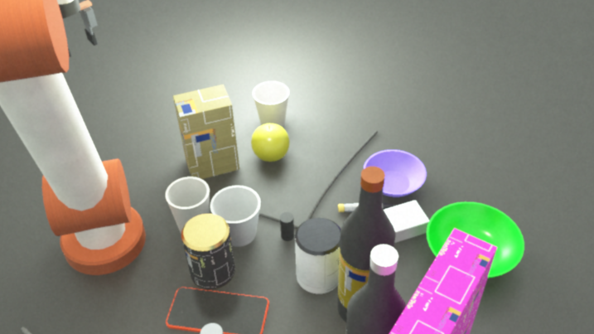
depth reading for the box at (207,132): 114.7 centimetres
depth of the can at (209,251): 97.1 centimetres
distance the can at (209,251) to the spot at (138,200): 27.6 centimetres
